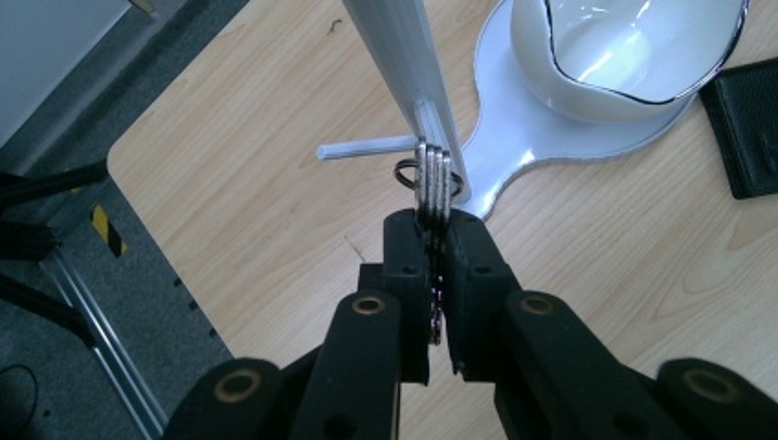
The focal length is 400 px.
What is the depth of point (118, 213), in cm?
118.8
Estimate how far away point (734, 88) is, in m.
0.28
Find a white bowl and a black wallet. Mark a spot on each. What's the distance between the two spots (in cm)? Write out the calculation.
White bowl: pixel (619, 57), depth ≈ 30.0 cm
Black wallet: pixel (738, 96), depth ≈ 27.8 cm
Offset across the image ≈ 8.0 cm
Depth offset = 30.0 - 27.8 = 2.2 cm
Distance = √(offset across the image² + depth offset²) = √(8.0² + 2.2²) = 8.3 cm
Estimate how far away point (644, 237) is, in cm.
29.1
